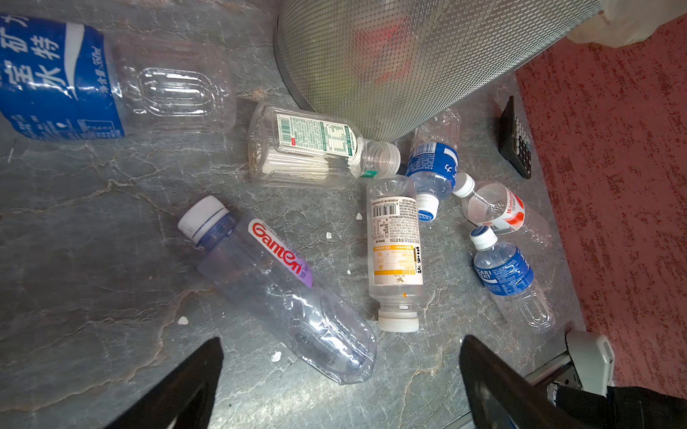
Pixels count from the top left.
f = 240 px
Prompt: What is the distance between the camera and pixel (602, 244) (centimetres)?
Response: Around 57.6 centimetres.

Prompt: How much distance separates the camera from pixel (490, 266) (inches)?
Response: Maybe 13.7 inches.

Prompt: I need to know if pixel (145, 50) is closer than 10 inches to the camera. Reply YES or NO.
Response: YES

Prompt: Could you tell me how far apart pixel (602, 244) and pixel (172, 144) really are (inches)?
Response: Straight line: 33.9 inches.

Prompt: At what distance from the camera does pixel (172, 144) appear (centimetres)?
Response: I'd say 20.7 centimetres.

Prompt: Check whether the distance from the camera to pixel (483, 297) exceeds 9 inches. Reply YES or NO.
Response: YES

